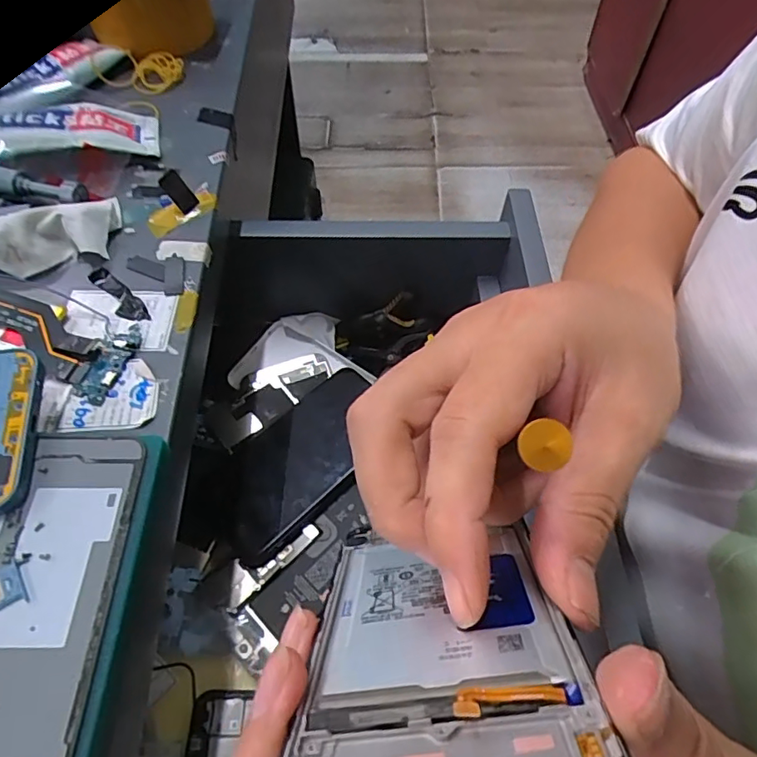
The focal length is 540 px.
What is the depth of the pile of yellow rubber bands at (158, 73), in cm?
42.0
